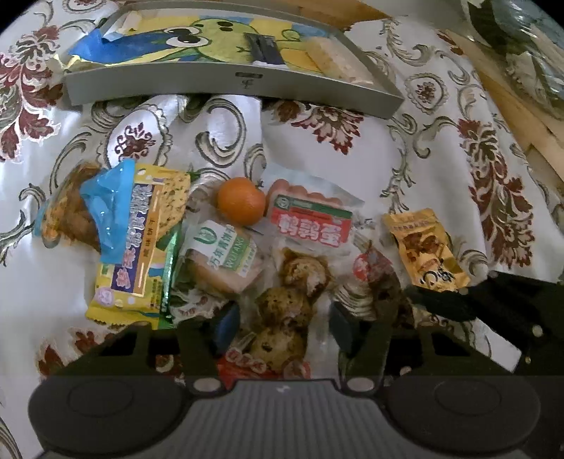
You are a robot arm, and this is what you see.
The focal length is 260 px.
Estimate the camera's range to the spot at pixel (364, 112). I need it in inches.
10.3 inches
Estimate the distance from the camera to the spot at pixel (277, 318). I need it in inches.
5.6 inches
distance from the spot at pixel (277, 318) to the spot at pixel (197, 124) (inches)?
6.4 inches
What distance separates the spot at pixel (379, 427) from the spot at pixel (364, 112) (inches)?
11.7 inches
